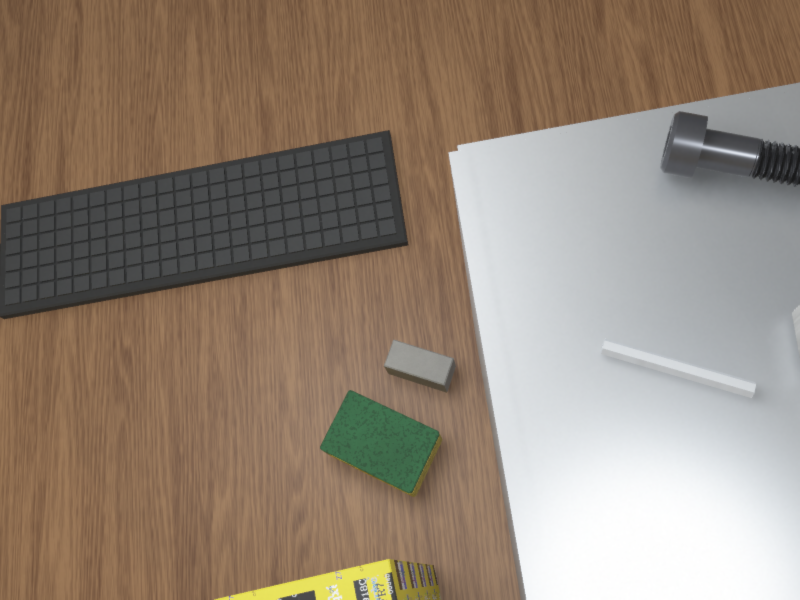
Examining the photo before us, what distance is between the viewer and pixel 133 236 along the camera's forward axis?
2.841ft

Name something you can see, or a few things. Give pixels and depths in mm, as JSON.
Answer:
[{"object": "block", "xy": [420, 365], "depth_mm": 765}]

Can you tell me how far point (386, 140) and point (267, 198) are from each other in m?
0.139

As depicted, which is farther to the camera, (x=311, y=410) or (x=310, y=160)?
(x=310, y=160)

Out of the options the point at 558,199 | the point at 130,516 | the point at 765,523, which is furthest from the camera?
the point at 130,516

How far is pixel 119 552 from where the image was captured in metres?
0.780

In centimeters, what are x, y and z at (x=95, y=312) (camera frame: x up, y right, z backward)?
(-1.3, -31.8, -86.2)

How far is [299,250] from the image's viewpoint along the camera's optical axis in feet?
2.744

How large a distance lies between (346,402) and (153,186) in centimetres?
32.8

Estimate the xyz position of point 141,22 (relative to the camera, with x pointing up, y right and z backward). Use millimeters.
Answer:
(327, -305, -974)

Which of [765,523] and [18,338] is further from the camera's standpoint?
[18,338]

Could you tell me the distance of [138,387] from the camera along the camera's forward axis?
0.830m

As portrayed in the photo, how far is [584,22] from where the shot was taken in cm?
89.8

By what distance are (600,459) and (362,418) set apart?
1.286ft

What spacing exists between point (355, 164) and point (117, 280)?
0.273 meters

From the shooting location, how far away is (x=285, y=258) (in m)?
0.839

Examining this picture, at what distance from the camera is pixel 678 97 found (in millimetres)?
856

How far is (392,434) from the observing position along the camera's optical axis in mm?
744
